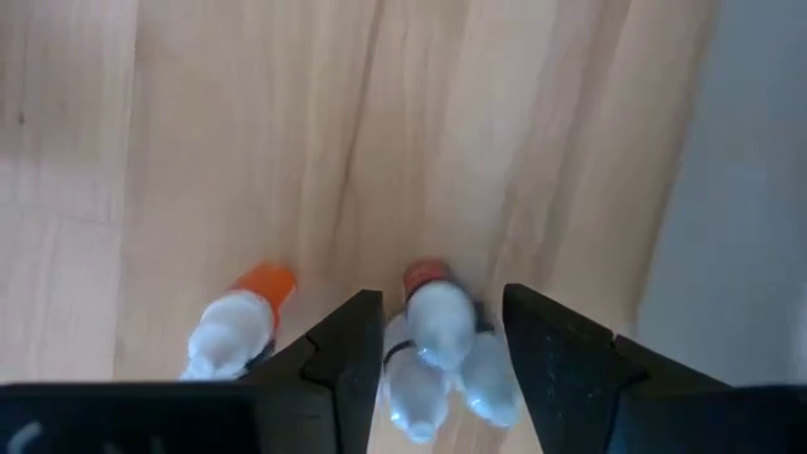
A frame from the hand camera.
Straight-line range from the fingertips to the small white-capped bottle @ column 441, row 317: 0.5 centimetres.
